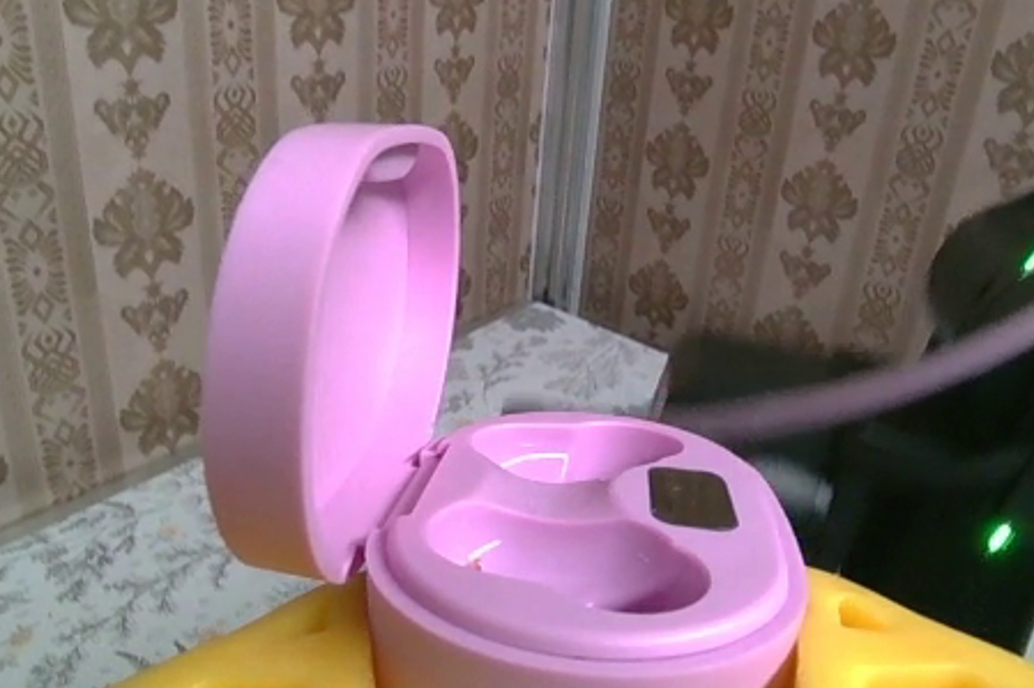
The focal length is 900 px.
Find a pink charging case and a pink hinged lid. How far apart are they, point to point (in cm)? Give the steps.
Pink charging case: at (581, 686), depth ≈ 6.3 cm
Pink hinged lid: at (381, 320), depth ≈ 10.5 cm
Gap across the image ≈ 3.4 cm
Depth gap = 10.5 - 6.3 = 4.2 cm
Straight-line distance = √(gap across the image² + depth gap²) = √(3.4² + 4.2²) = 5.4 cm
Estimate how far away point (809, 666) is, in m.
0.069
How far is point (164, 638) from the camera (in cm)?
47.2
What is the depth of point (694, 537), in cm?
8.2
